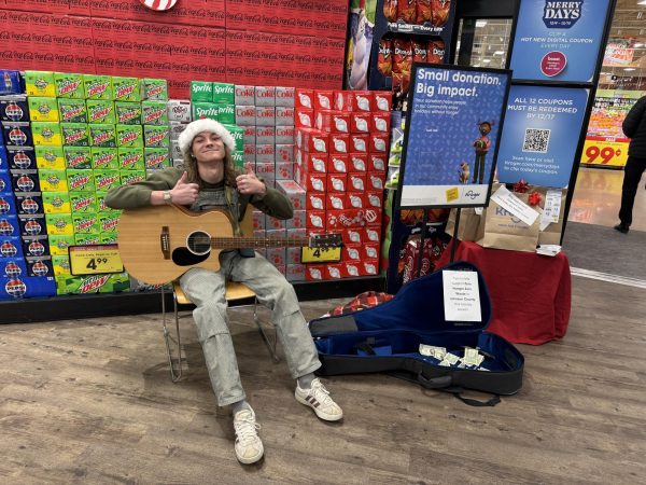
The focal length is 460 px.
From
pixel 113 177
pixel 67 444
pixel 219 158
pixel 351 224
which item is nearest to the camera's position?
pixel 67 444

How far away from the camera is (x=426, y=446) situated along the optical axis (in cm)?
209

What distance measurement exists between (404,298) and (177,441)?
1430 millimetres

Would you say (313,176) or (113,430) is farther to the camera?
(313,176)

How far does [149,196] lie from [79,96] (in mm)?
988

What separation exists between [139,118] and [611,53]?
43.2ft

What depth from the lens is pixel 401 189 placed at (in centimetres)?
248

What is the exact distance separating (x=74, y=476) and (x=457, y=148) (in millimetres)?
2347

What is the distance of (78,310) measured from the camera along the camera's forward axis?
3070 millimetres

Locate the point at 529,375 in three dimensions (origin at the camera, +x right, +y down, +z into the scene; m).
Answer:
(1.20, 0.78, 2.70)

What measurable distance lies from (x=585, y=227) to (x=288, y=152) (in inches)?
177

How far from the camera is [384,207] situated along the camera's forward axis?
361 cm

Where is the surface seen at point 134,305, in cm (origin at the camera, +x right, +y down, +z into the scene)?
(-130, 43, 317)

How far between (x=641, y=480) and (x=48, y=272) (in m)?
3.37

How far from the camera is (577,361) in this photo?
9.45ft

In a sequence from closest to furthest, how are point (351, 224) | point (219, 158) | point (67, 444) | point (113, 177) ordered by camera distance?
point (67, 444) < point (219, 158) < point (113, 177) < point (351, 224)

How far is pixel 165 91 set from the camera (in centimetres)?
292

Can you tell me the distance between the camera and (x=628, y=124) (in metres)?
5.52

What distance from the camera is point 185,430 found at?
211 cm

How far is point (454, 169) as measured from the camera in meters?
2.57

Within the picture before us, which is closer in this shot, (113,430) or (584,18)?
(113,430)

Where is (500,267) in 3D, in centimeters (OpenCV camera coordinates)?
(115, 16, 300)

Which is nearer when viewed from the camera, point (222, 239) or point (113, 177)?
point (222, 239)
